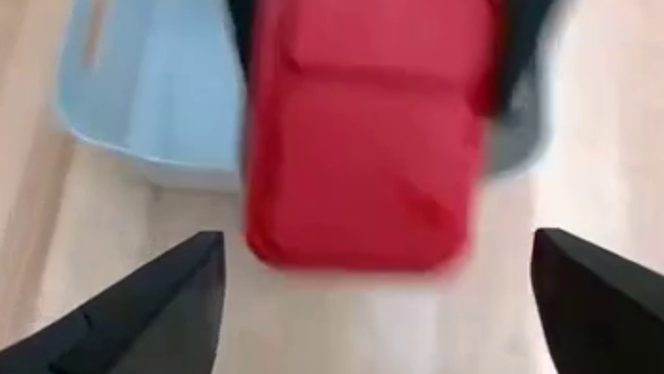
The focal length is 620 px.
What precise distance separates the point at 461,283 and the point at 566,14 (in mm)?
167

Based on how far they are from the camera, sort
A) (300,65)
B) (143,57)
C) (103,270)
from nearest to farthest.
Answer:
(300,65) < (103,270) < (143,57)

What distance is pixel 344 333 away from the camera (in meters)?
0.29

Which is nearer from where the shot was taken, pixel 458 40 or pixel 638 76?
pixel 458 40

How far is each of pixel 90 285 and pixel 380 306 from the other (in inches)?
5.41

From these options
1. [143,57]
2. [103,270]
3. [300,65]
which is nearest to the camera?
[300,65]

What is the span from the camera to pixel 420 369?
28.7 centimetres

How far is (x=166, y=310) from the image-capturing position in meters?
0.08

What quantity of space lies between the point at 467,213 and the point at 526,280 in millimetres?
195

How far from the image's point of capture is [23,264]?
29.0 cm

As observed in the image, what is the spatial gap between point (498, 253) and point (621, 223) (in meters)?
0.07

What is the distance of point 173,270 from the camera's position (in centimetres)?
8.8

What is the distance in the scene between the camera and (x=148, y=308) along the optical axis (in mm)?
75

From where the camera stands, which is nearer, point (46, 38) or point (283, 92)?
point (283, 92)

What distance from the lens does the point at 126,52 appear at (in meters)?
0.30

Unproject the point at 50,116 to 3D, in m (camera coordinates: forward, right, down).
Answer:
(0.312, -0.146, -0.036)

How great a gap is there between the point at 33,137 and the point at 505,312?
25.0cm

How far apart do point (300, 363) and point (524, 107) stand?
15.1 cm

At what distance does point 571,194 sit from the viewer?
314 mm

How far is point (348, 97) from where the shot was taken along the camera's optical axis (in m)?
0.11

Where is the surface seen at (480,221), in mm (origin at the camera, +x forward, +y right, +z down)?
(308, 74, 17)

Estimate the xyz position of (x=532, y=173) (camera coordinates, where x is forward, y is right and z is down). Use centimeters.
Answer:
(31.6, 10.2, -0.7)

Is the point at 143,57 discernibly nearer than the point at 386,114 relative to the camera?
No
